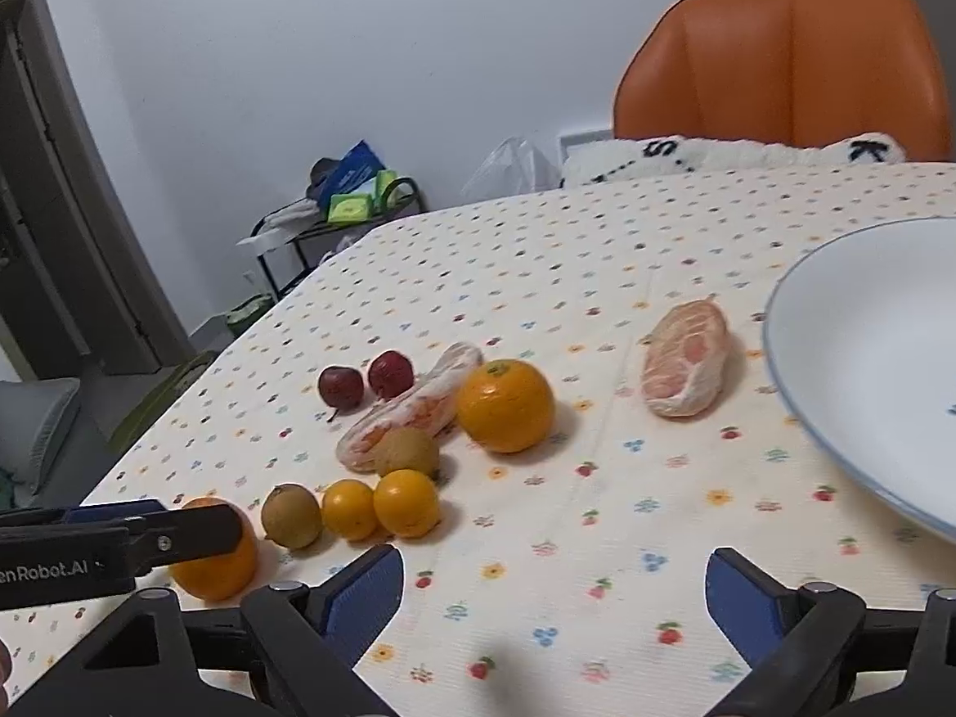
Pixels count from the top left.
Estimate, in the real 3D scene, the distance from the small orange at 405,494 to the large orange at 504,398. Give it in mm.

53 mm.

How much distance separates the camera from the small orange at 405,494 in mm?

214 mm.

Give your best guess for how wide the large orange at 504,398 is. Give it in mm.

39 mm.

